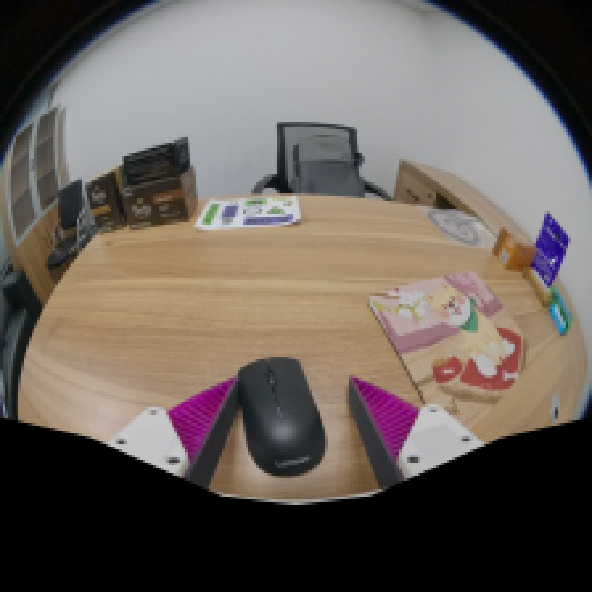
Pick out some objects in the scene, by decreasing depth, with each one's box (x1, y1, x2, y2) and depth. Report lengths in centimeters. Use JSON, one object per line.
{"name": "gray backpack", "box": [291, 135, 365, 198], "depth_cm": 95.1}
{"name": "black mesh office chair", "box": [251, 122, 391, 201], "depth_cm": 94.1}
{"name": "sticker sheet", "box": [196, 196, 301, 230], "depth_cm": 44.4}
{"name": "brown cardboard box", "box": [122, 166, 198, 230], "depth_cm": 37.4}
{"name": "cartoon dog mouse pad", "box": [370, 272, 526, 420], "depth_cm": 22.4}

